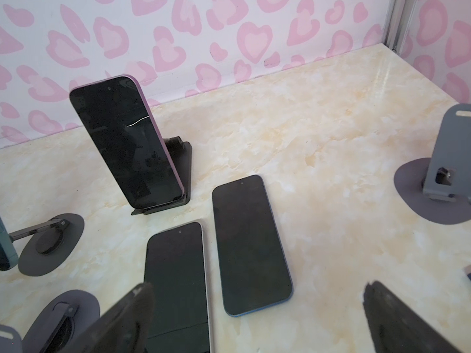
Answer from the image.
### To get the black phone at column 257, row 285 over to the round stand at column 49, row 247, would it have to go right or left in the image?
Left.

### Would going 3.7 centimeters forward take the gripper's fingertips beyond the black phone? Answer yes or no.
No.

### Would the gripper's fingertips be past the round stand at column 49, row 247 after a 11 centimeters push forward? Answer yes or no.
No.

